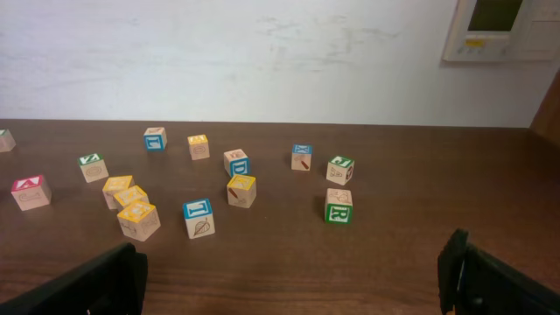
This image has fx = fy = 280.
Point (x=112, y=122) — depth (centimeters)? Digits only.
62
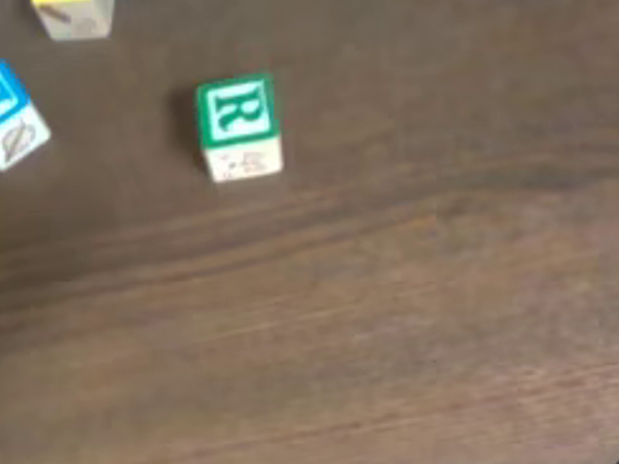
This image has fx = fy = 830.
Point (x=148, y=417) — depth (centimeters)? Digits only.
32
